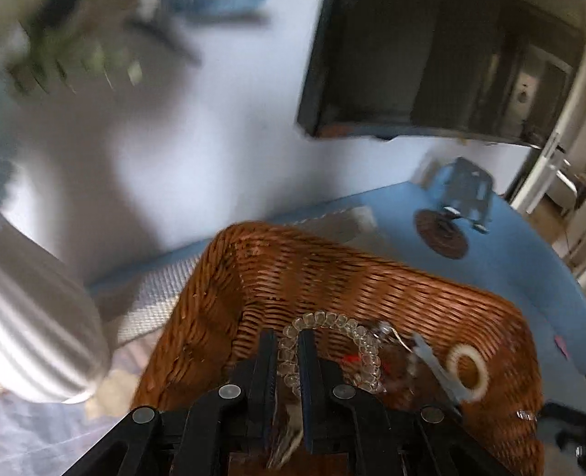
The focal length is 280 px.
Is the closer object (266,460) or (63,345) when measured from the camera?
(63,345)

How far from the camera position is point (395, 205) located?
0.403 metres

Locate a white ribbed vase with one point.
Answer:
(21, 329)

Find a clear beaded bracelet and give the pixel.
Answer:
(344, 339)

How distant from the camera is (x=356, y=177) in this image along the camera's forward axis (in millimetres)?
368

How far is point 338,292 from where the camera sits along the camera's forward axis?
0.218 meters

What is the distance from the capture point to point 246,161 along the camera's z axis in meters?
0.250

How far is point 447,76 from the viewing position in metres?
0.149

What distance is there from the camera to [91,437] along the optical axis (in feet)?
0.405

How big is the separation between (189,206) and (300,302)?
0.130 m

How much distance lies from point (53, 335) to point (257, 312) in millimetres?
149

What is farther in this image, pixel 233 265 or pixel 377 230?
pixel 377 230

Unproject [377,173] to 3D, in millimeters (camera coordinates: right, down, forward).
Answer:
(122, -94, 391)

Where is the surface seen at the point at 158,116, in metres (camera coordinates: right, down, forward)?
(-0.095, -0.089, 0.173)

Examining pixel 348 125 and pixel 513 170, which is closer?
pixel 348 125

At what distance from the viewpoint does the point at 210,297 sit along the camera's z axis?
0.165m

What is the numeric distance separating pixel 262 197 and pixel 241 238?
0.107 metres

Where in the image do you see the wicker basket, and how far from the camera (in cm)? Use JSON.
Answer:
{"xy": [341, 279], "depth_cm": 21.4}

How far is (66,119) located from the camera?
0.416 ft

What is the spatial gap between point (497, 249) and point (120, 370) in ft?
1.672
